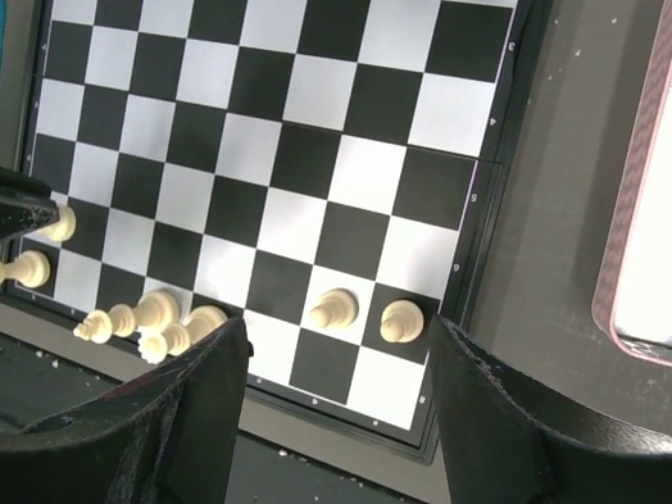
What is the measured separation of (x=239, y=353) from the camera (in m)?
0.135

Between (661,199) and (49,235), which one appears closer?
(661,199)

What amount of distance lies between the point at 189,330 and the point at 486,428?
21.5 cm

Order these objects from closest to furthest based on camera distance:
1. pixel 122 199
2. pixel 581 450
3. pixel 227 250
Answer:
pixel 581 450 → pixel 227 250 → pixel 122 199

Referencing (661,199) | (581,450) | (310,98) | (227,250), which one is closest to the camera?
(581,450)

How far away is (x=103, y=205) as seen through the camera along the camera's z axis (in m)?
0.321

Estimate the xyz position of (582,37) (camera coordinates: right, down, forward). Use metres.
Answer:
(0.121, -0.105, 0.243)

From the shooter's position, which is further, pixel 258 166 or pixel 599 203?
pixel 258 166

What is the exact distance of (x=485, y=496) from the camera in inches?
3.54

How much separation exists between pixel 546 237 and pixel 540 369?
0.068 meters

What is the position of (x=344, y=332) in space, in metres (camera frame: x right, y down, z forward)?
(0.005, 0.043, 0.269)

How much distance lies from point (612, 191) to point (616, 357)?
8.2 centimetres

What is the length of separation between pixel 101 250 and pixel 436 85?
227mm

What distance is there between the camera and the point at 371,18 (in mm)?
256

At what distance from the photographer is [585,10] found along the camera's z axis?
242 millimetres

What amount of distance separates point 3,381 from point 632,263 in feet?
1.421

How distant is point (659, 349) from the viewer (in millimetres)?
231

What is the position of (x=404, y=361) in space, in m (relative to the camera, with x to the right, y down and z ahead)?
(0.036, 0.057, 0.259)

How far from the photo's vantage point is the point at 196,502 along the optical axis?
0.098 meters

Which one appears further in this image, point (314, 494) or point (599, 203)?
point (314, 494)

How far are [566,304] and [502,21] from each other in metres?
0.142

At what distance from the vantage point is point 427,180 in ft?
0.822

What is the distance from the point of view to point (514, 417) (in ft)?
0.258
